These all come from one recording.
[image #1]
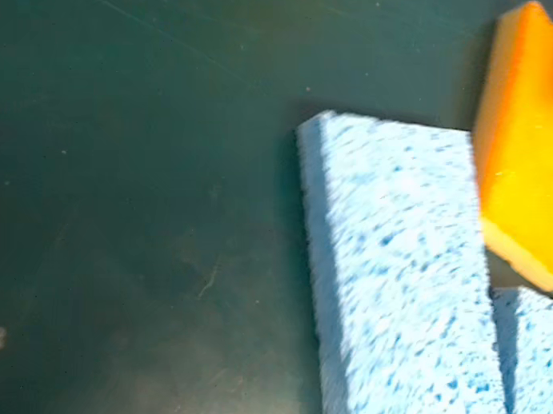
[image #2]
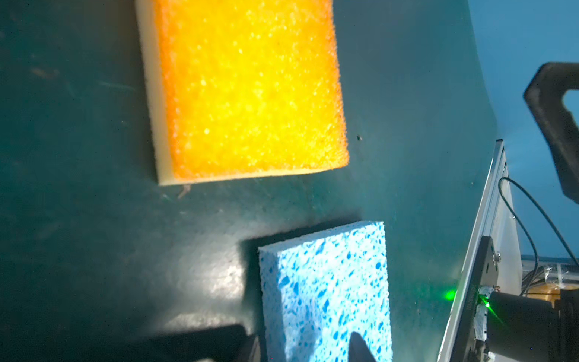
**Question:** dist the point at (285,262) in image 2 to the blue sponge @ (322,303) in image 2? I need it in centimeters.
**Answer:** 2.7

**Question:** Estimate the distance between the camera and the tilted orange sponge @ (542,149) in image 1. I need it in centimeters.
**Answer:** 23.5

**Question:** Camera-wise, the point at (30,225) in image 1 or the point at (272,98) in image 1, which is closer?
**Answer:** point at (30,225) in image 1

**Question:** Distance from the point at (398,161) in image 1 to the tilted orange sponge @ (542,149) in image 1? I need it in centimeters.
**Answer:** 8.7

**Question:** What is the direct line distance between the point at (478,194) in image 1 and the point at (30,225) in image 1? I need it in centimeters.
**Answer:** 16.5

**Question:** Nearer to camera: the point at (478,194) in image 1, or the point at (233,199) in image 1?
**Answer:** point at (233,199) in image 1

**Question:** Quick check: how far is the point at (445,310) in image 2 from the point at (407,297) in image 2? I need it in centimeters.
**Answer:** 8.7

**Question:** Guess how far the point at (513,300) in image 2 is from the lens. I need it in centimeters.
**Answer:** 24.8

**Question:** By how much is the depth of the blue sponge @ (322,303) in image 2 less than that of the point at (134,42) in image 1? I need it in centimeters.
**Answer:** 6.4

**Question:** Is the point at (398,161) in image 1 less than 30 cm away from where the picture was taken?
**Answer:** Yes

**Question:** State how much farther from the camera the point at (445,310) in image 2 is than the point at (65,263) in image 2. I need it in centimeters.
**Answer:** 16.2

